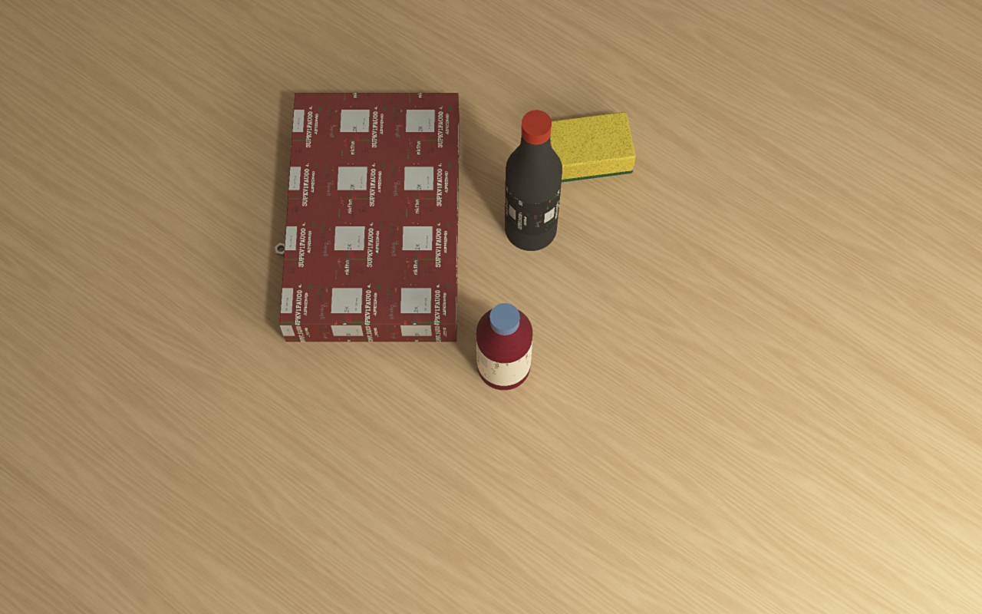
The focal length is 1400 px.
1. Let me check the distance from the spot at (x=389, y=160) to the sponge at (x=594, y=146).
0.23 meters
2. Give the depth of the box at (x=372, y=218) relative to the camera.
1.55 meters
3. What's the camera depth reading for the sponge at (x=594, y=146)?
1.60 meters
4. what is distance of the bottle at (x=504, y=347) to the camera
1.43 meters
